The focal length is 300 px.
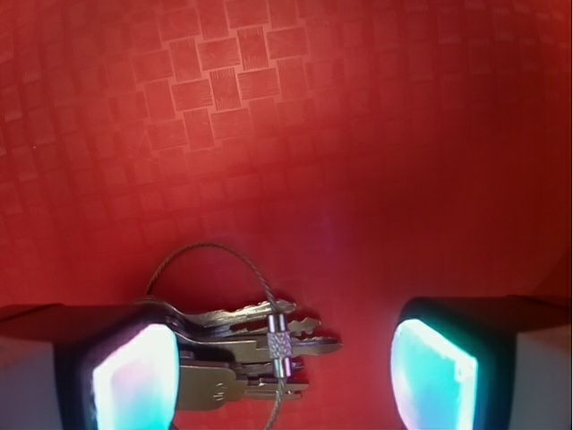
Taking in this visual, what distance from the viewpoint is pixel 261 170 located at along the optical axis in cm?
7.8

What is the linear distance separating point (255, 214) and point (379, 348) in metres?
0.060

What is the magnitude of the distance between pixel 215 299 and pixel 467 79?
0.304 feet

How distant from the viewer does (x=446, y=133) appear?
0.077 meters

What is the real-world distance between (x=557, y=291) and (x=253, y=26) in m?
0.128

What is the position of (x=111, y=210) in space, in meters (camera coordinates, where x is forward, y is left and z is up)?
(0.080, 0.044, 0.003)

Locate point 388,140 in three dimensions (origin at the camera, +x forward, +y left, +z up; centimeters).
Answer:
(7.7, -3.1, 2.1)

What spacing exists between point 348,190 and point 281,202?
0.019 meters

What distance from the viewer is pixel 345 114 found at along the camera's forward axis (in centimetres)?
7.5

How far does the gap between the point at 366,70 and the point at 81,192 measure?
0.082m

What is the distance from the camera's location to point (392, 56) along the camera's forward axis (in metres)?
0.072

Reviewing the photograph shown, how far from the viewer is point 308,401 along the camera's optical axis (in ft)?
0.323

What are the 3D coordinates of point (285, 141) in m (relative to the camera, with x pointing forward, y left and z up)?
(0.077, -0.003, 0.020)

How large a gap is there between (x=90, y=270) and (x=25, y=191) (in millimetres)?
29

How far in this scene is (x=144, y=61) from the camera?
7.0 cm

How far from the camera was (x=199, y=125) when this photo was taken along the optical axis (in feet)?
0.246

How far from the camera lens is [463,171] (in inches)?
3.16

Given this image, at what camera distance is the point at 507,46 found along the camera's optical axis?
72mm
